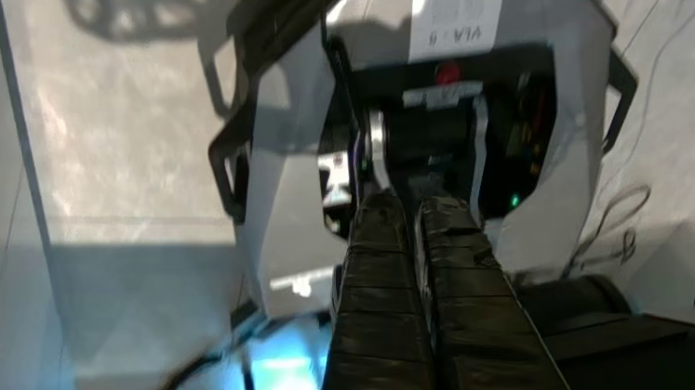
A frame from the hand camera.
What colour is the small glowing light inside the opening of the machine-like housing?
The small glowing light is green.
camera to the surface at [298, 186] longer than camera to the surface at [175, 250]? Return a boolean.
false
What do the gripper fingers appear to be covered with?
The gripper fingers appear to be covered with a dark material resembling tape or rubber.
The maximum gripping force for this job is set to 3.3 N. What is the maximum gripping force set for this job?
The maximum gripping force is set to 3.3 N.
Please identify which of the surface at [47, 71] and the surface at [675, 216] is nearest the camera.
surface at [47, 71]
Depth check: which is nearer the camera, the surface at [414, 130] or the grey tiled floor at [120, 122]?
surface at [414, 130]
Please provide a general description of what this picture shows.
The picture shows a blurry view past two dark, ridged gripper fingers towards a pale machine-like housing with an open centre exposing internal components, resting above a light tiled surface.
